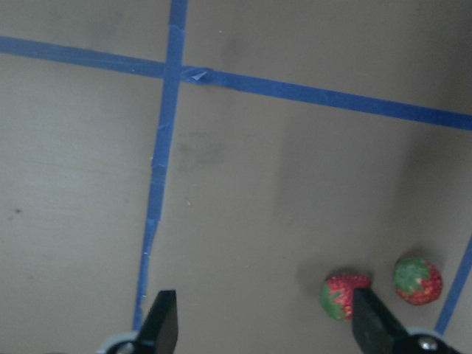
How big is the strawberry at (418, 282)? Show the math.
True span ≈ 3.2 cm
Edges: (418, 257), (418, 304)
Span in pixels = 304 − 257 = 47 px
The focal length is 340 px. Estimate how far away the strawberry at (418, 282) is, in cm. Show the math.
Distance = focal length × true span / span in pixels = 340 × 3.2 / 47 = 23.1 cm
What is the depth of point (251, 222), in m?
0.244
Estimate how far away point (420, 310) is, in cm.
27.1
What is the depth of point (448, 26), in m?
0.211
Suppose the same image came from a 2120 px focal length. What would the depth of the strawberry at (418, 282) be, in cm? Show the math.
Distance = focal length × true span / span in pixels = 2120 × 3.2 / 47 = 144.3 cm
